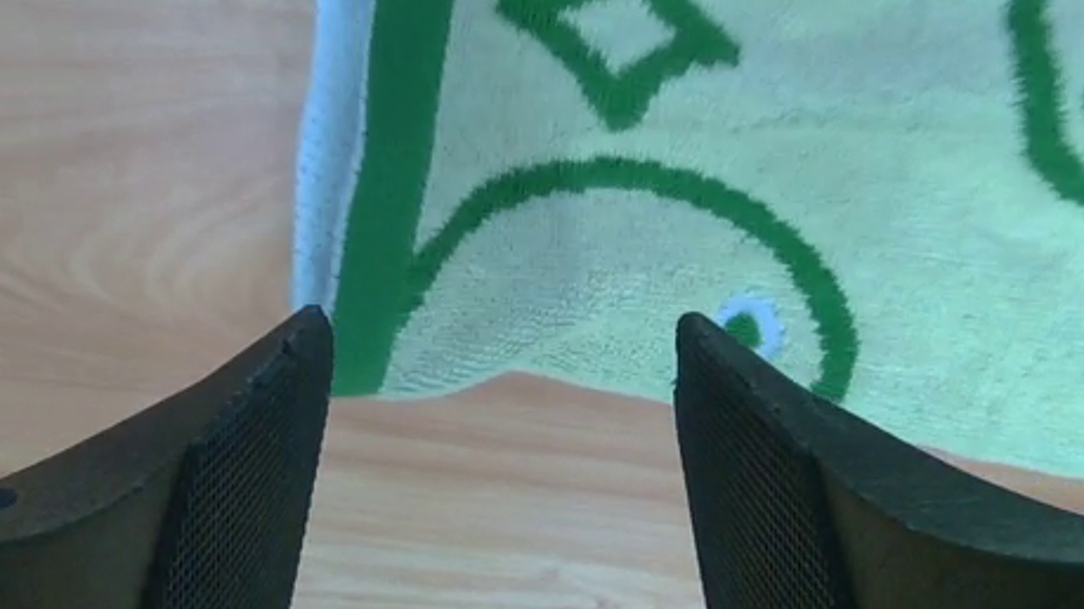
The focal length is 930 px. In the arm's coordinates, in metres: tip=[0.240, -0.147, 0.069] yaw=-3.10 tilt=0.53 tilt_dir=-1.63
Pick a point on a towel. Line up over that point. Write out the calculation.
Towel: pixel (650, 64)
Where the gripper would land: (490, 251)
Error right in the image ≈ 0.032 m
Error up in the image ≈ 0.038 m
Image right, in the arm's axes = (cos(yaw), sin(yaw)) = (cos(-3.10), sin(-3.10)) = (-0.999, -0.042)
Image up, in the arm's axes = (-sin(yaw), cos(yaw)) = (0.042, -0.999)
Move = error right × image right + error up × image up = 0.032 × (-0.999, -0.042) + 0.038 × (0.042, -0.999) = (-0.030, -0.039) m
Target = tip + move = (0.240, -0.147) + (-0.030, -0.039) = (0.210, -0.186) m
Distance to move = √((-0.030)² + (-0.039)²) = 0.049 m
Lined up before the move (within 0.02 m)? 0.049 ≥ 0.02, so no
